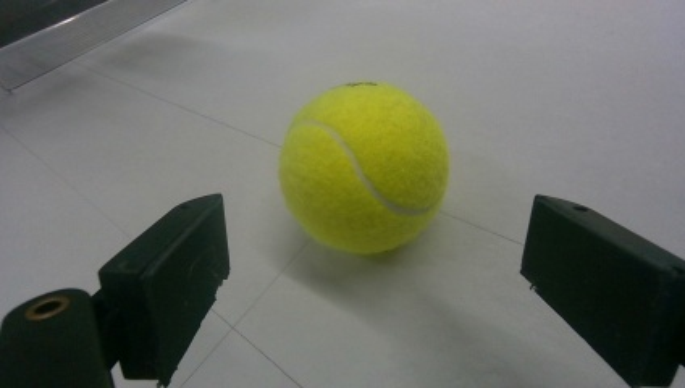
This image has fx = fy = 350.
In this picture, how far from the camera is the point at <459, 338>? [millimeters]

Relative to the camera, the point at <459, 338> sits at a depth of 125mm.

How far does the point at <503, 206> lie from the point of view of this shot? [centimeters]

The camera is separated from the point at <503, 206> by 15.8cm.

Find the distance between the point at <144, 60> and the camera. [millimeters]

Along the camera's viewing axis, the point at <144, 60> is 341mm out.

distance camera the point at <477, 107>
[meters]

Relative to the camera, the point at <477, 107> sits at a depth of 0.207m.

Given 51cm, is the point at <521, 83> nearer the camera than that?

yep

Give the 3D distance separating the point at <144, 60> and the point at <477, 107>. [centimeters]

The distance separating the point at <144, 60> and the point at <477, 107> is roughly 31.5cm.

